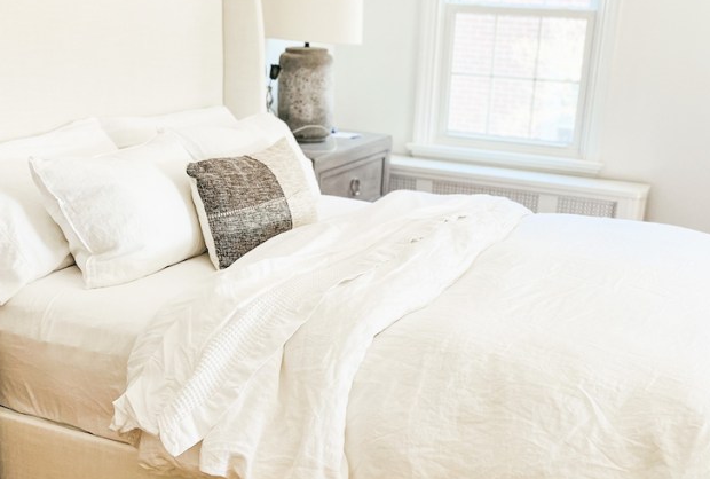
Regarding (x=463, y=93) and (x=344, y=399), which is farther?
(x=463, y=93)

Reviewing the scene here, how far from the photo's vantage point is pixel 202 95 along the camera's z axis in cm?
330

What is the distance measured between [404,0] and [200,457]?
124 inches

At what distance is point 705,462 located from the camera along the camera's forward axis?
1.47m

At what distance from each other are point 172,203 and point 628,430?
4.41 ft

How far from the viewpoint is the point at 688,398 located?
5.12 feet

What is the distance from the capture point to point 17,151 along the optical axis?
2.37 meters

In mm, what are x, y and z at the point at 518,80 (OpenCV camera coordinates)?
(807, -783, 4282)

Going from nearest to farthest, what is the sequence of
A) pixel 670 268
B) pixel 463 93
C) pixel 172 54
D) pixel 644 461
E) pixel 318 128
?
pixel 644 461 → pixel 670 268 → pixel 172 54 → pixel 318 128 → pixel 463 93

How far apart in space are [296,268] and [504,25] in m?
2.58

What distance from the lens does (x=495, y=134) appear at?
4.38m

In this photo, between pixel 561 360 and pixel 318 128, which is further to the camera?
pixel 318 128

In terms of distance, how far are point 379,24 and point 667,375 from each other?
10.4 ft

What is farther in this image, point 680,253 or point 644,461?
point 680,253

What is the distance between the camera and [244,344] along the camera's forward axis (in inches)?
70.7

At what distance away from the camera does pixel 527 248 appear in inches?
94.0

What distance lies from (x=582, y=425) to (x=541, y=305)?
400 millimetres

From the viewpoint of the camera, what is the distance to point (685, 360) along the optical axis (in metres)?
1.67

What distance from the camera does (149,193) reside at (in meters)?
2.29

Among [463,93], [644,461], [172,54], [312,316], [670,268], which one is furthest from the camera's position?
[463,93]

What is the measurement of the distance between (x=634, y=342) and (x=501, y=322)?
10.8 inches

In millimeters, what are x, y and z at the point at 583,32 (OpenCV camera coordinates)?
(1078, -974, 4090)

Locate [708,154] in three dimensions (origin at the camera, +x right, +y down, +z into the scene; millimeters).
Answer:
(1612, -388, 3929)
